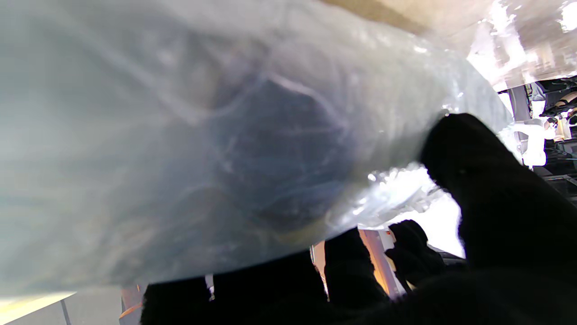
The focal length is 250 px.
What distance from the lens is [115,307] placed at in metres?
0.339

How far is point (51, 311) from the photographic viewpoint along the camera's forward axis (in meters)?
0.294

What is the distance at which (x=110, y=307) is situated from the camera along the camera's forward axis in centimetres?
33.5

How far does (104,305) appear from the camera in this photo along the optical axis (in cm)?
33.1
